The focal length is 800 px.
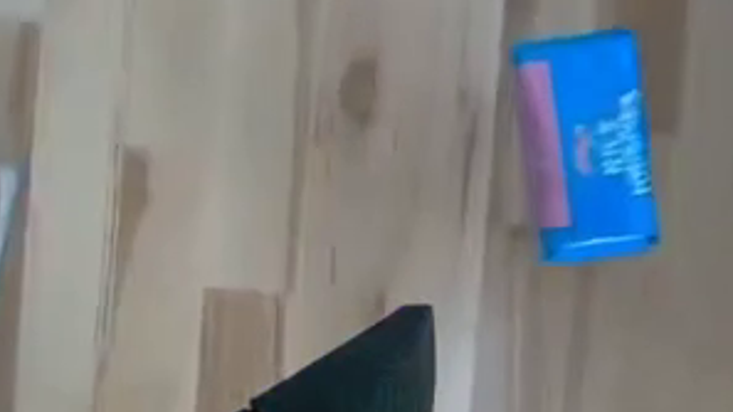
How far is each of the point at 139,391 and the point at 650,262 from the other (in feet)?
0.839

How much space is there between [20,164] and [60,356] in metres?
0.095

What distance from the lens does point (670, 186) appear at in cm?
36.1

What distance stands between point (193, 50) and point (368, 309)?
151 millimetres

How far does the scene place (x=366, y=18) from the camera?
392 millimetres

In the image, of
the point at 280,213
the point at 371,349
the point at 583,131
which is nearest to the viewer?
the point at 371,349

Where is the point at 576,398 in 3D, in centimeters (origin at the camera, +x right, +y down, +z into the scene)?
(10.1, 9.3, 37.4)

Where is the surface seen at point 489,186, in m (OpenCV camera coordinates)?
(0.060, -0.010, 0.381)

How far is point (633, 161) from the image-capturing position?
0.806 feet

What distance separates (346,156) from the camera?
0.396 metres

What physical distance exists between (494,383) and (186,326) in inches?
5.99

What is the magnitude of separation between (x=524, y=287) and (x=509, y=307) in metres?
0.012

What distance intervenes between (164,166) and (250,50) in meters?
0.070

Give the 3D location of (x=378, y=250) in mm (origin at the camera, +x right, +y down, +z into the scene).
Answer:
(8, 21, 394)

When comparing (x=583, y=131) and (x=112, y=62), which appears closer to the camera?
(x=583, y=131)

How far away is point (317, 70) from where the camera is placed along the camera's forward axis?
1.306ft

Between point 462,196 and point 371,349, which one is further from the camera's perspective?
point 462,196

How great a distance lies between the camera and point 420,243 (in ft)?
1.276

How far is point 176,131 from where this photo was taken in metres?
0.414

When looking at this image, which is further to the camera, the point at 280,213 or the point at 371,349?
the point at 280,213

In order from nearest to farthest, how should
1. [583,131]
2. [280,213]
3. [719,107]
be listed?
[583,131], [719,107], [280,213]

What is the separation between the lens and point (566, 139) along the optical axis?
0.249 m

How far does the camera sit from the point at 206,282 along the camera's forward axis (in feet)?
1.354
